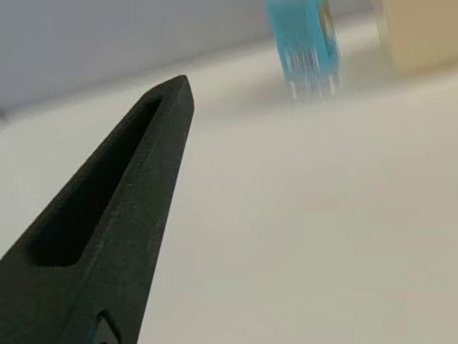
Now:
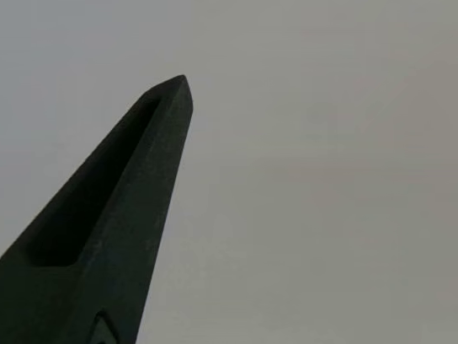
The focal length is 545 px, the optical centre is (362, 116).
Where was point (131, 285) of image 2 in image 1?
on the gripper
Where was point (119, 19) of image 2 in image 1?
hidden
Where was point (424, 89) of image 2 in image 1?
[353, 297]
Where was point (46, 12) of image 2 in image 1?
hidden
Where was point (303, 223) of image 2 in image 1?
out of view
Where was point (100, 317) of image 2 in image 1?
on the gripper
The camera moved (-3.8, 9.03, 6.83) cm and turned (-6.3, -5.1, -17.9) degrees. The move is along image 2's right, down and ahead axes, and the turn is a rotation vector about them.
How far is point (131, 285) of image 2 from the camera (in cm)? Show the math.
Same point in image 1: it moves with the camera, so can't triangulate
Depth ≈ 8.3 cm
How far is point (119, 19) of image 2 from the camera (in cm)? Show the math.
Same point in image 1: hidden, so can't triangulate
Depth ≈ 34.3 cm
